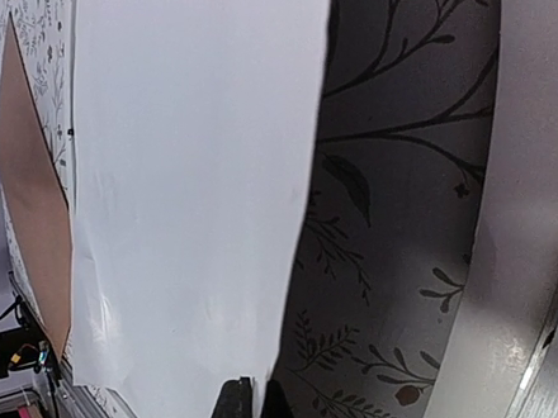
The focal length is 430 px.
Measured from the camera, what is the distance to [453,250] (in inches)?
4.70

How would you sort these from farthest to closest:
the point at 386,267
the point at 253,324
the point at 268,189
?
the point at 253,324 > the point at 268,189 > the point at 386,267

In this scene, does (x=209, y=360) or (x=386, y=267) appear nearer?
(x=386, y=267)

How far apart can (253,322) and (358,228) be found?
0.238ft

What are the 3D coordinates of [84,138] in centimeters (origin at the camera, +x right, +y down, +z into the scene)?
(-14.8, -5.2, 30.4)

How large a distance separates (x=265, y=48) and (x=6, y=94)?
54.6 centimetres

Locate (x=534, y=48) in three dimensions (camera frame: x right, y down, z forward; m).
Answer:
(0.065, -0.039, 0.091)

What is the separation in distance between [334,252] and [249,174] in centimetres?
4.8

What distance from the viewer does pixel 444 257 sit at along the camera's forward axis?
122 mm

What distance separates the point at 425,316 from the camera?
129 mm

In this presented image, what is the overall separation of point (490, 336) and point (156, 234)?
0.188m

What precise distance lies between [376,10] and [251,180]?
0.270 ft

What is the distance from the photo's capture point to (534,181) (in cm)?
9.8

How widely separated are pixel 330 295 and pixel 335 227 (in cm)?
2.7

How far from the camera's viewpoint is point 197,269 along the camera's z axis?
217 millimetres

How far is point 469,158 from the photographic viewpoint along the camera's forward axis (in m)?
0.111

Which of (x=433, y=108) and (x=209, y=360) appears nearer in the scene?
(x=433, y=108)

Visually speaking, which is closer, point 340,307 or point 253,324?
point 340,307

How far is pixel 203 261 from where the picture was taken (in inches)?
8.29

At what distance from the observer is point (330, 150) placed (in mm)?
145

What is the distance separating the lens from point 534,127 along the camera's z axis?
0.096 m

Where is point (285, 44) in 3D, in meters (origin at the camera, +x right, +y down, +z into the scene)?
(0.003, -0.058, 0.146)

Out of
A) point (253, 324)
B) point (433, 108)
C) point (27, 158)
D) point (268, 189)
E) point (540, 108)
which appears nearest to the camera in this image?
point (540, 108)
